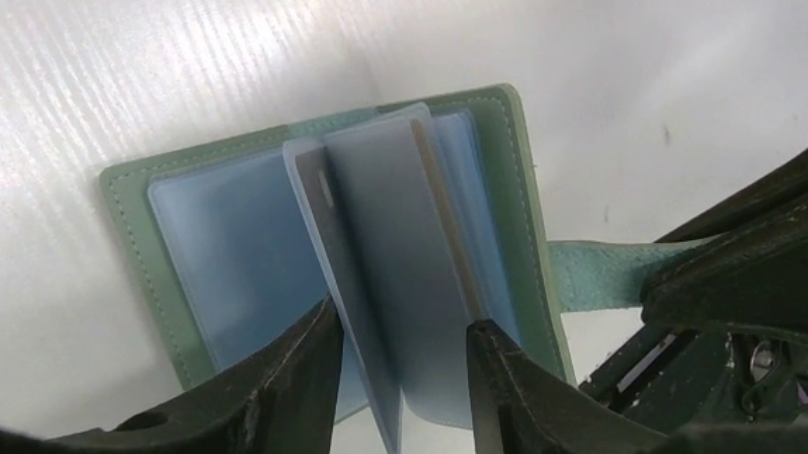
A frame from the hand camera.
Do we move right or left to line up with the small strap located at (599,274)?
right
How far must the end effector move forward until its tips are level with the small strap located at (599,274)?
0.5 cm
